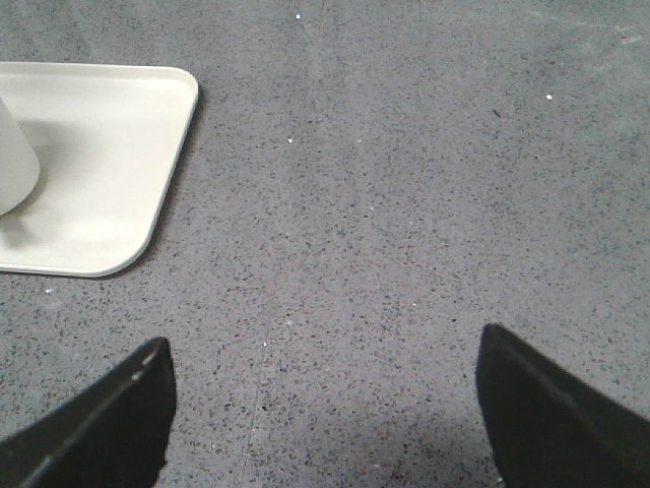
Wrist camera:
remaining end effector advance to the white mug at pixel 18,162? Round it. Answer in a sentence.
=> Along where the gripper points, the separation between its tips and the white mug at pixel 18,162 is 26 centimetres.
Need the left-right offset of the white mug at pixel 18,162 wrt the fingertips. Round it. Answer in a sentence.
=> The lateral offset of the white mug at pixel 18,162 from the gripper fingertips is 22 centimetres to the left.
